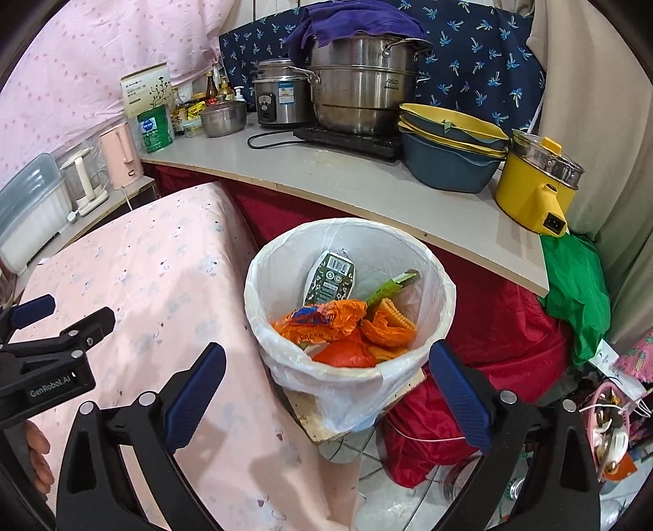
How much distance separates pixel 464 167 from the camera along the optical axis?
0.38 m

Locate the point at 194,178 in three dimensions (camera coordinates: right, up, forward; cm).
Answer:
(-40.1, 28.9, 64.6)

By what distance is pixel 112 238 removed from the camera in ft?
1.31

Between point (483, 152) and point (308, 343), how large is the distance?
0.43 m

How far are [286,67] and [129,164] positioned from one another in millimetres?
645

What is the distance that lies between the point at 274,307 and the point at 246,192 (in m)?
0.43

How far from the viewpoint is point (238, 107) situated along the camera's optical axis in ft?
2.32

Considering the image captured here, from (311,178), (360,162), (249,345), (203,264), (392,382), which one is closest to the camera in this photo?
(392,382)

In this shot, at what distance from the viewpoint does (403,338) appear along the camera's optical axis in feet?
1.10

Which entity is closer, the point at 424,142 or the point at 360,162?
the point at 424,142

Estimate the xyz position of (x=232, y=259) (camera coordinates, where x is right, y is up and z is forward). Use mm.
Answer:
(-149, 23, 376)

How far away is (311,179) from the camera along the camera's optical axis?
0.45 m

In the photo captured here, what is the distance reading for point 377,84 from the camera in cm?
42.8

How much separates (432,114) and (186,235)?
57.8 cm

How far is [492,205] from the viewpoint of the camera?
41.4 centimetres

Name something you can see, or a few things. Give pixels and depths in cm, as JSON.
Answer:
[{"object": "steel steamer pot", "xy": [363, 97], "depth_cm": 45.5}]

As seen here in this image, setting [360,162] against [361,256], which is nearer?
[361,256]

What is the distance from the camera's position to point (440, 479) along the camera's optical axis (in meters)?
0.62
